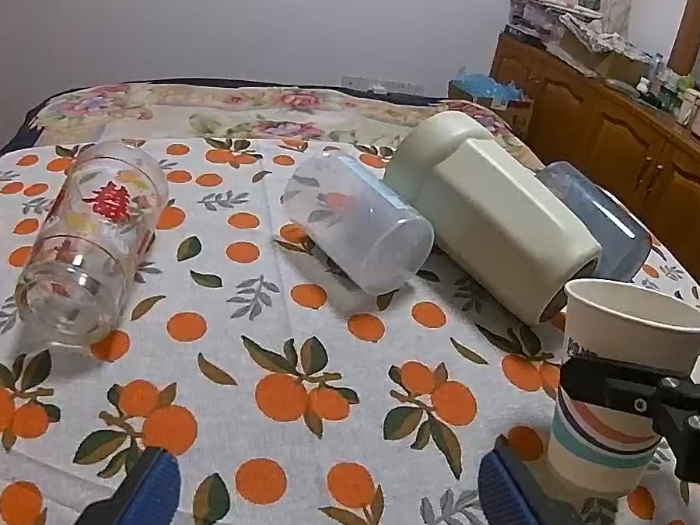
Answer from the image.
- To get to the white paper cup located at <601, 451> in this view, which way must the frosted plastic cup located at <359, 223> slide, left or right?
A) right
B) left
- A
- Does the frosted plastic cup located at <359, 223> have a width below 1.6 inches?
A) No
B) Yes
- A
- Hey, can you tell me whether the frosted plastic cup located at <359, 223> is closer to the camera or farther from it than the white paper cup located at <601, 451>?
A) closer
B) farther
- B
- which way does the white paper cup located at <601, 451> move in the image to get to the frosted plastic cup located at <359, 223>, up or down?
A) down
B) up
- B
